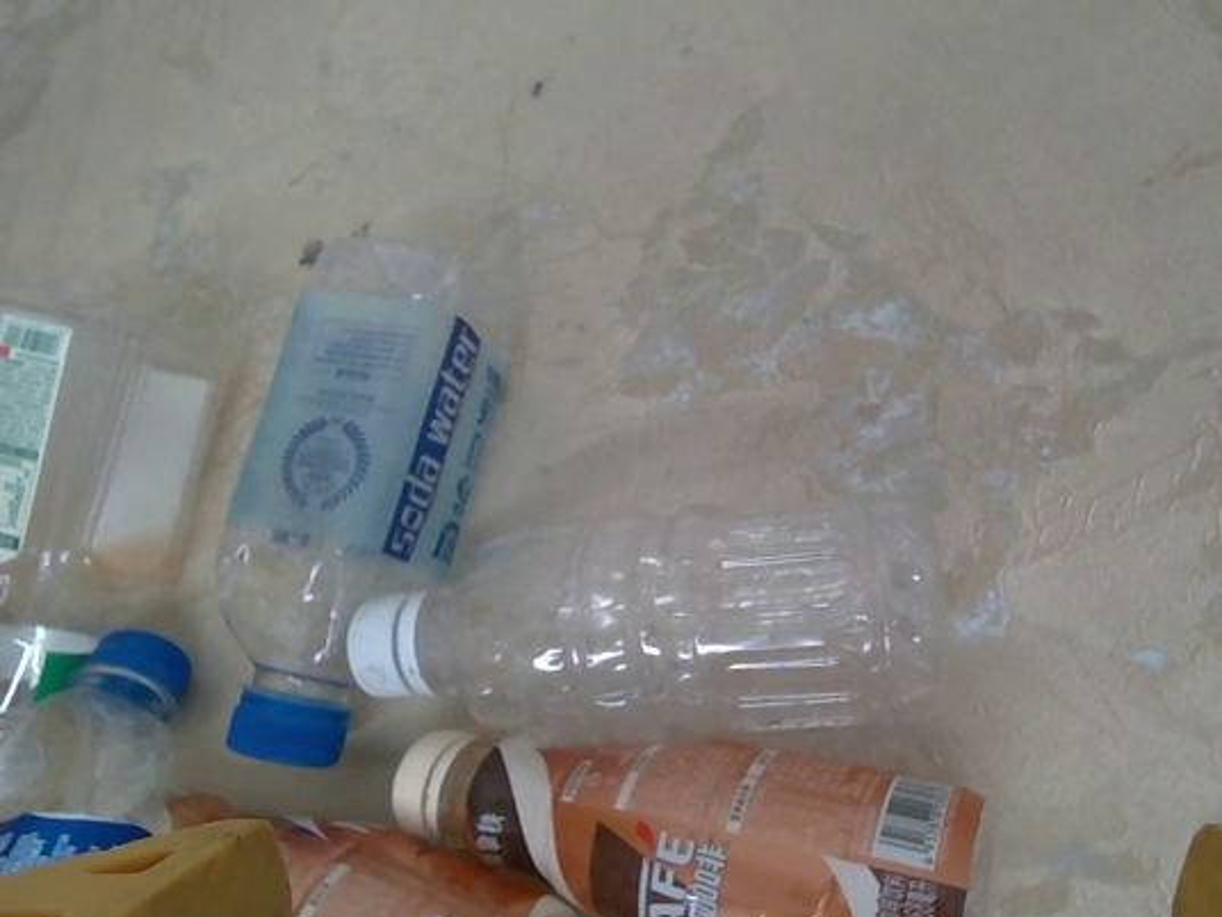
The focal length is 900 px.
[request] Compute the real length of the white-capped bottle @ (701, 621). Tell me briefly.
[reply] Around 16.3 cm long.
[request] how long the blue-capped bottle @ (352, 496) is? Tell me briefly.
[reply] It's about 16.1 cm long.
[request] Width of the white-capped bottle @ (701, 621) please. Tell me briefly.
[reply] That'd be about 5.6 cm.
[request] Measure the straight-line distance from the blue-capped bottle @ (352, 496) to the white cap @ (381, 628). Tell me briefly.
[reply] I'd say 3.9 cm.
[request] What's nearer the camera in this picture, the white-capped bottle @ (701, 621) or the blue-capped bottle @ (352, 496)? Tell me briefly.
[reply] The nearer one is the white-capped bottle.
